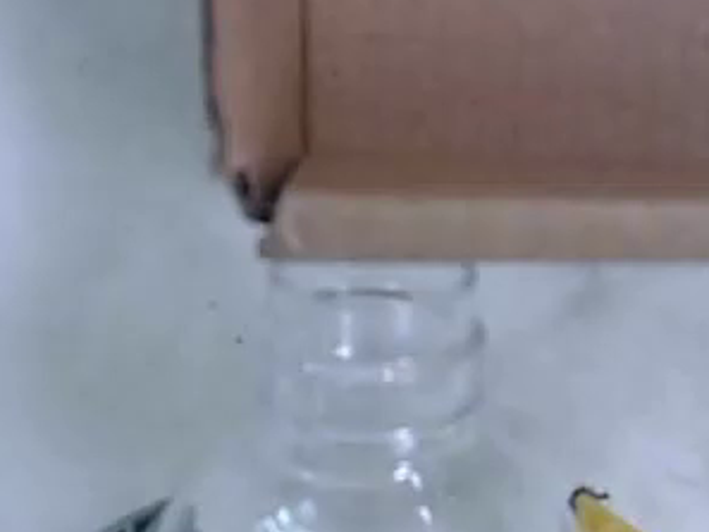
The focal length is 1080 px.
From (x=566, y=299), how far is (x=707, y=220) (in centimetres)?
5.3

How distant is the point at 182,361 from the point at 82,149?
28 millimetres

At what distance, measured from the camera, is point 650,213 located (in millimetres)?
81

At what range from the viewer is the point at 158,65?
0.427ft

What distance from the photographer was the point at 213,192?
0.132 meters

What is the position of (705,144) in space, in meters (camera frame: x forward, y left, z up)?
(0.128, -0.041, 0.014)

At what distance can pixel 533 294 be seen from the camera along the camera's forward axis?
0.437 feet

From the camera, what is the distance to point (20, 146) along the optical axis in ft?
0.429

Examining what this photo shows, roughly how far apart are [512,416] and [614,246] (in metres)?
0.057

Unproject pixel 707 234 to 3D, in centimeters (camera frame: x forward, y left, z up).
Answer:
(8.1, -2.6, 0.2)

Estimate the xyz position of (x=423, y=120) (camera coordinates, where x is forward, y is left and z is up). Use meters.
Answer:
(0.129, -0.008, 0.017)

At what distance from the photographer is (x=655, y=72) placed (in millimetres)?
128

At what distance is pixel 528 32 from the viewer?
128 mm

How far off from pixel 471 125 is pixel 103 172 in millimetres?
44

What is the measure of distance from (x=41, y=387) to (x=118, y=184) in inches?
1.07

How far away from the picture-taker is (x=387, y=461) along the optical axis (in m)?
0.117

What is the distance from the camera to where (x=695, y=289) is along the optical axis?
0.437ft

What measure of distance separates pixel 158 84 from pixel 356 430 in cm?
4.8
